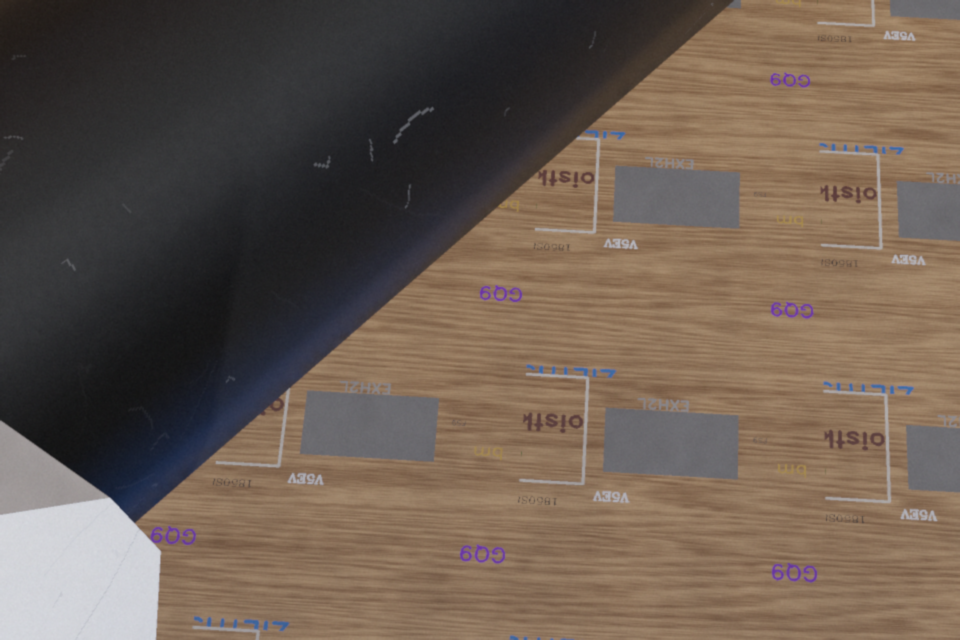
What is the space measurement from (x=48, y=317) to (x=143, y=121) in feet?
0.119

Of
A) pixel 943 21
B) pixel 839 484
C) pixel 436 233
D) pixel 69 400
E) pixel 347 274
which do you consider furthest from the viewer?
pixel 943 21

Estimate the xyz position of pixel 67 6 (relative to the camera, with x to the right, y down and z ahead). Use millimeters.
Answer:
(-59, -45, 339)

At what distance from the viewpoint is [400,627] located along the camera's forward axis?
1.559m

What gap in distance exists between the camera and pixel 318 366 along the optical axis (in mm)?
1666

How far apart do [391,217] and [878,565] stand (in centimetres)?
126.6

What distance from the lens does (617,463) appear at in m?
1.626

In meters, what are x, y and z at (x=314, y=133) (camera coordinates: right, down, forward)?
(-0.024, -0.027, 0.347)

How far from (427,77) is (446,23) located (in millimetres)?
11

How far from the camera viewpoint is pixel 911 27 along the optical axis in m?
1.834

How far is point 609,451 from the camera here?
163.1cm

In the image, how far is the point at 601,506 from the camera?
1608 mm

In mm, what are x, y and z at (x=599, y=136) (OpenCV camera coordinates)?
(90, -138, 1776)

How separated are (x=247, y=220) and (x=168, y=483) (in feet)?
0.132

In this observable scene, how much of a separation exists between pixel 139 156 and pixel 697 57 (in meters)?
1.520

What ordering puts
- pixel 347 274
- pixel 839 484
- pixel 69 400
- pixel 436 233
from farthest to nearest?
pixel 839 484 > pixel 436 233 > pixel 347 274 > pixel 69 400

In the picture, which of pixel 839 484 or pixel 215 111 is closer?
pixel 215 111

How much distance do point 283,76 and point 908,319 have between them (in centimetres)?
138.6

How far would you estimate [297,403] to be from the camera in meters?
1.650

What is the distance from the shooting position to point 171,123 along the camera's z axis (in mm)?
329

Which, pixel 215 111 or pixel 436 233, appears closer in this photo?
pixel 215 111

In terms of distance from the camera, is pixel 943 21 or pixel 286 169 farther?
pixel 943 21

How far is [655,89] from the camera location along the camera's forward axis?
180.0 cm
